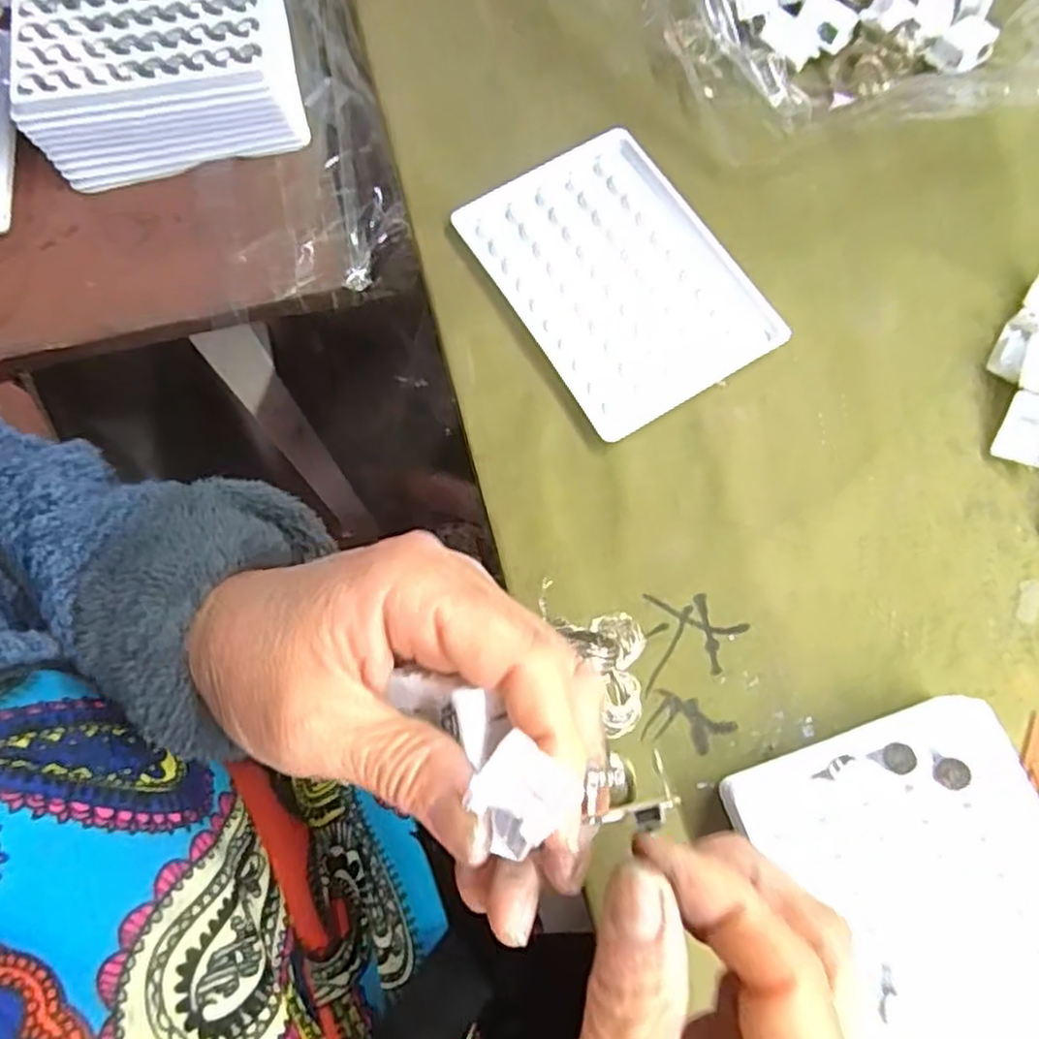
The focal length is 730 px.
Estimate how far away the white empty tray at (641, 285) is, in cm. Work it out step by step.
Opposite edges: (545, 161), (706, 390)
Actual size ≈ 12.3 cm
Size in pixels = sqrt((706 - 545)^2 + (390 - 161)^2) = 280 px
Depth = focal length * actual size / size in pixels = 730 * 12.3 / 280 = 32.1 cm
